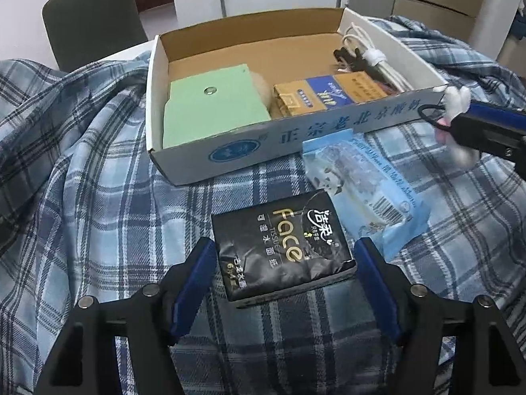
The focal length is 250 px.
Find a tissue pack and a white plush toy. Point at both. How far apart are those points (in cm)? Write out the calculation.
Tissue pack: pixel (284, 252), depth: about 11.1 cm
White plush toy: pixel (455, 100), depth: about 11.6 cm
Offset in the image plane: about 13.1 cm
Depth offset = 11.6 - 11.1 = 0.5 cm
Straight-line distance = sqrt(offset in the image plane^2 + depth offset^2) = sqrt(13.1^2 + 0.5^2) = 13.1 cm
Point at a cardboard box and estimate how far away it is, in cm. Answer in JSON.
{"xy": [286, 143], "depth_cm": 15.6}
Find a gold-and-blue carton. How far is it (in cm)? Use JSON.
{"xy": [325, 94], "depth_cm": 18.4}
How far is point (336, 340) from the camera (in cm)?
10.3
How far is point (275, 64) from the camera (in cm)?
23.6
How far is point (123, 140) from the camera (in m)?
0.17
